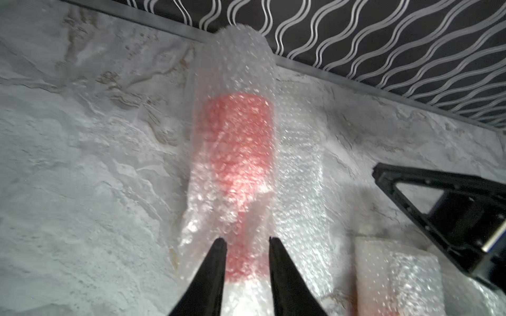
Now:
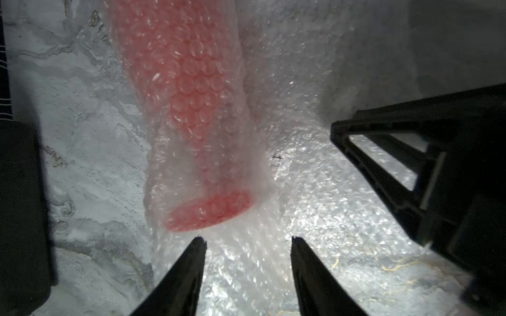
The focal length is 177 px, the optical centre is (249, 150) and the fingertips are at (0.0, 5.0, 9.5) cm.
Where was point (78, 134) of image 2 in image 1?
[26, 184]
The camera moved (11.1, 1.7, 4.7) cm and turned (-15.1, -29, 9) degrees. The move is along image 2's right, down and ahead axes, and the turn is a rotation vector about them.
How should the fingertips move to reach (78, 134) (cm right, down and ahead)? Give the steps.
In image 1: (26, 184)
Lens distortion: small
With the camera's turn undone = (26, 184) rotated by (15.1, 29, -9) degrees = (180, 150)
Shift in x = 180 - 78 = 102 px
Pixels from centre = 180 - 249 = -69 px
Depth = (focal length * move right - pixels from centre * move ahead) / shift = (177 * 11.1 - (-69) * 4.7) / 102 = (1964.7 - (-324.3)) / 102 = 2289 / 102 = 22.4 cm
Right of the camera: about -21.7 cm
Down from the camera: about -1.8 cm
From the fingertips = (right, down, depth) - fingertips = (-21.7, -1.8, 22.4) - (0.0, 5.0, 9.5) = (-21.7, -6.8, 12.9) cm
Between the fingers? no
